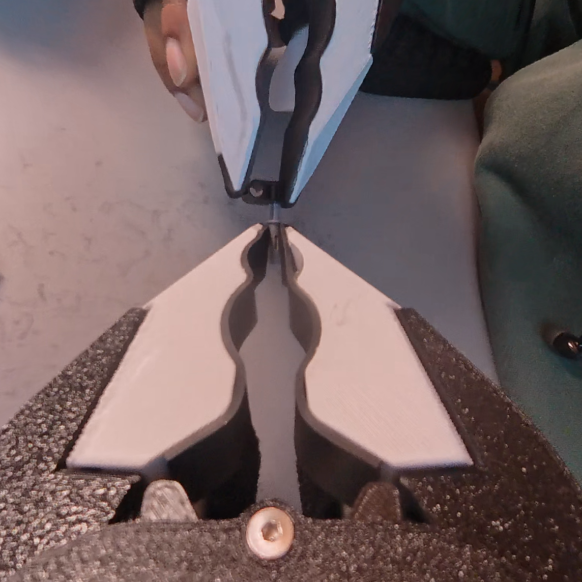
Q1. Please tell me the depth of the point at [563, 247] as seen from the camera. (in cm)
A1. 22.9 centimetres

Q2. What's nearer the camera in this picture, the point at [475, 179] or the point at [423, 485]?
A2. the point at [423, 485]

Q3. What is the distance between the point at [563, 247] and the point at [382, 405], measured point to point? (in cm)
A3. 20.8 centimetres

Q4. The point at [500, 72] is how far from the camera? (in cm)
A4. 35.2 centimetres

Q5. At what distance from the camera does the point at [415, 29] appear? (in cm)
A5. 30.0 centimetres

